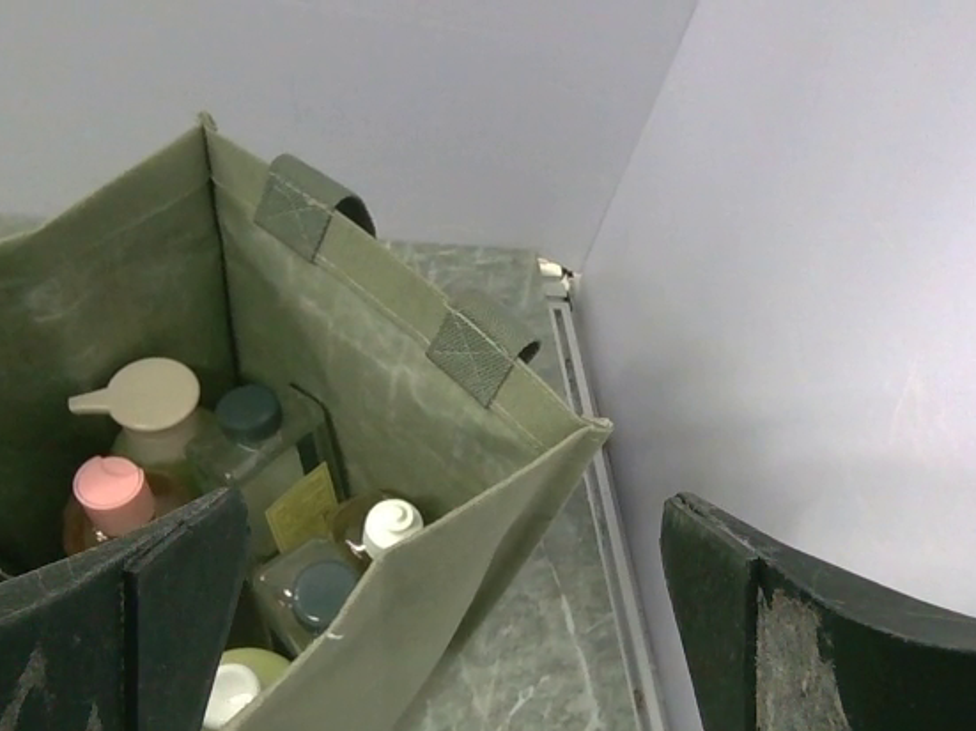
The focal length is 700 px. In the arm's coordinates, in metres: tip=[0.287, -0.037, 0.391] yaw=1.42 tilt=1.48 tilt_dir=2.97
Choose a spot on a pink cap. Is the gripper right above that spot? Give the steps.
Pink cap: at (110, 491)
Where the gripper would land: (389, 717)
Gap right in the picture ≈ -0.140 m
Gap up in the picture ≈ 0.082 m
Picture right, in the arm's axes = (cos(yaw), sin(yaw)) = (cos(1.42), sin(1.42)) = (0.150, 0.989)
Picture up, in the arm's axes = (-sin(yaw), cos(yaw)) = (-0.989, 0.150)
Move = gap right × picture right + gap up × picture up = -0.140 × (0.150, 0.989) + 0.082 × (-0.989, 0.150) = (-0.102, -0.126) m
Goal = tip + move = (0.287, -0.037) + (-0.102, -0.126) = (0.185, -0.163) m
Length of the move = √((-0.102)² + (-0.126)²) = 0.162 m
Lined up (within 0.02 m)? 0.162 ≥ 0.02, so no
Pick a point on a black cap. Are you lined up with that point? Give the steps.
Black cap: at (248, 415)
Where the gripper would land: (389, 717)
Gap right in the picture ≈ -0.091 m
Gap up in the picture ≈ 0.149 m
Picture right, in the arm's axes = (cos(yaw), sin(yaw)) = (cos(1.42), sin(1.42)) = (0.150, 0.989)
Picture up, in the arm's axes = (-sin(yaw), cos(yaw)) = (-0.989, 0.150)
Move = gap right × picture right + gap up × picture up = -0.091 × (0.150, 0.989) + 0.149 × (-0.989, 0.150) = (-0.161, -0.068) m
Goal = tip + move = (0.287, -0.037) + (-0.161, -0.068) = (0.126, -0.105) m
Length of the move = √((-0.161)² + (-0.068)²) = 0.175 m
Lined up (within 0.02 m)? 0.175 ≥ 0.02, so no
